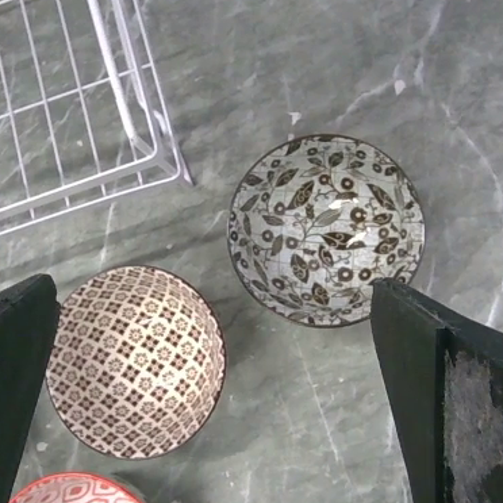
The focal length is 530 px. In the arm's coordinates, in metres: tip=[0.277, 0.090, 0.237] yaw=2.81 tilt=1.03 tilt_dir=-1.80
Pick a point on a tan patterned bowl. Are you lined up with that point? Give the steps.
Tan patterned bowl: pixel (137, 363)
Spot straight below the gripper: (278, 293)
Error right in the picture ≈ -0.085 m
Error up in the picture ≈ -0.043 m
Picture right, in the arm's axes = (cos(yaw), sin(yaw)) = (cos(2.81), sin(2.81)) = (-0.946, 0.326)
Picture up, in the arm's axes = (-sin(yaw), cos(yaw)) = (-0.326, -0.946)
Move = error right × picture right + error up × picture up = -0.085 × (-0.946, 0.326) + (-0.043) × (-0.326, -0.946) = (0.094, 0.013) m
Goal = tip + move = (0.277, 0.090) + (0.094, 0.013) = (0.371, 0.103) m
Distance to move = √(0.094² + 0.013²) = 0.095 m
Lined up (within 0.02 m)? 0.095 ≥ 0.02, so no
